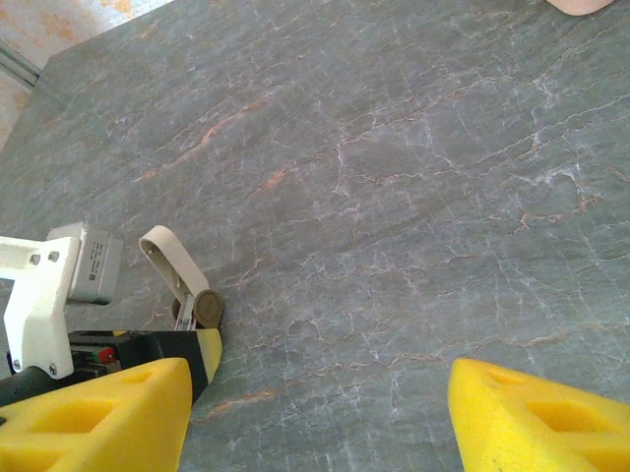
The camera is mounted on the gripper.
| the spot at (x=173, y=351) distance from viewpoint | 22 cm. |
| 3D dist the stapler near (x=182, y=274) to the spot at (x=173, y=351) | 6 cm. |
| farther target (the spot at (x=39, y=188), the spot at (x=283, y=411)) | The spot at (x=39, y=188). |
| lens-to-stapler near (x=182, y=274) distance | 27 cm. |
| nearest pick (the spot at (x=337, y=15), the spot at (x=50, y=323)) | The spot at (x=50, y=323). |
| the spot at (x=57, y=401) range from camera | 7 cm. |
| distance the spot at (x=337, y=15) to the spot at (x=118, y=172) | 29 cm. |
